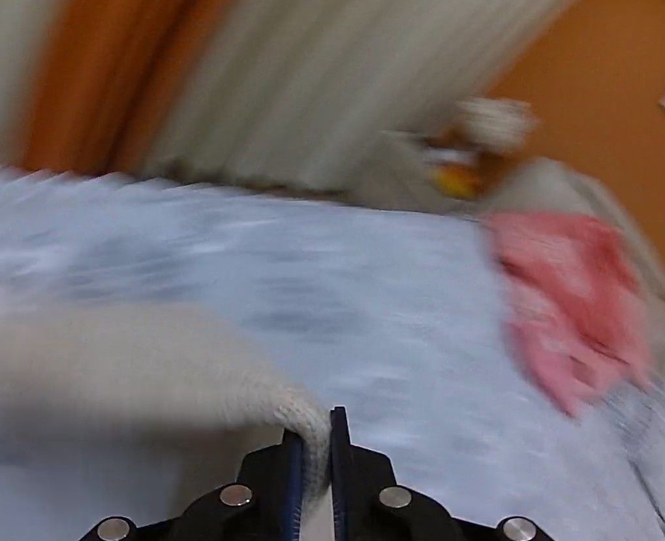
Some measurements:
| pixel (464, 161) z distance from camera | 1.750m |
| pixel (630, 298) distance from lens | 1.103m |
| viewer distance to pixel (565, 307) | 0.983m |
| line length pixel (464, 161) to pixel (606, 180) | 0.676m |
| pixel (553, 259) camera range | 1.051m |
| measured depth of pixel (639, 342) | 1.019m |
| pixel (606, 180) vs pixel (183, 220) nearer camera | Pixel (183, 220) |
